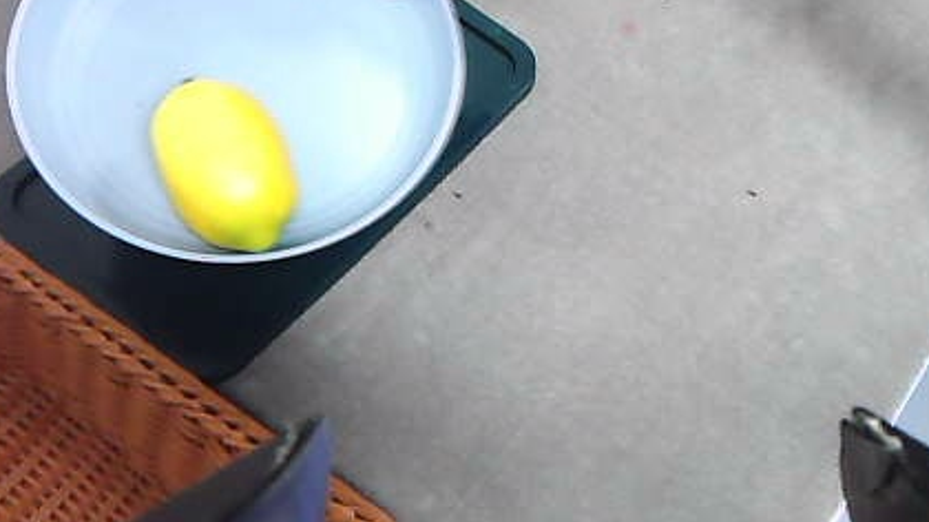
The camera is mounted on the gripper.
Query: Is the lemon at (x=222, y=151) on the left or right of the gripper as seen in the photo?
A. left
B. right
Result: A
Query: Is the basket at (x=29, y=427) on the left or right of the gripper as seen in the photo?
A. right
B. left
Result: B
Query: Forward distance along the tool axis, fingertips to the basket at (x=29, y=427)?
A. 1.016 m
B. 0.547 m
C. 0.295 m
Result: C
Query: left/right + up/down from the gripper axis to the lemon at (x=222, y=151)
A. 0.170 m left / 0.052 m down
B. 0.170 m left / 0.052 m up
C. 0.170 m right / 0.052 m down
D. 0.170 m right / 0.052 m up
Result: A
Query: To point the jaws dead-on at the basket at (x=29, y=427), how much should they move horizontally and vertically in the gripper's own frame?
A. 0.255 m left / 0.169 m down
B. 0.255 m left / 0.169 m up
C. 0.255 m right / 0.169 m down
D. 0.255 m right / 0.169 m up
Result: A
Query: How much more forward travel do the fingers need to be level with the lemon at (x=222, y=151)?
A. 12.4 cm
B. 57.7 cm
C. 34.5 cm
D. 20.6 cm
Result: C
